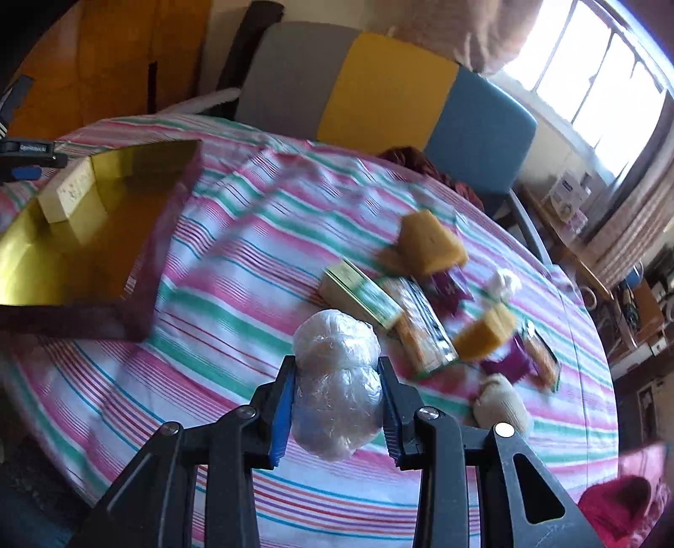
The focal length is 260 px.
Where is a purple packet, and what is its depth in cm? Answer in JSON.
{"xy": [518, 364], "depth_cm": 22.6}
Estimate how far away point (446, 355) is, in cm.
22.3
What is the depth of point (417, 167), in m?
0.583
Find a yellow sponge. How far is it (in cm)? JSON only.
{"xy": [429, 250], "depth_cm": 26.8}
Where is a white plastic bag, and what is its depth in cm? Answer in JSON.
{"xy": [338, 390], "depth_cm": 9.5}
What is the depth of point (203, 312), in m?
0.190
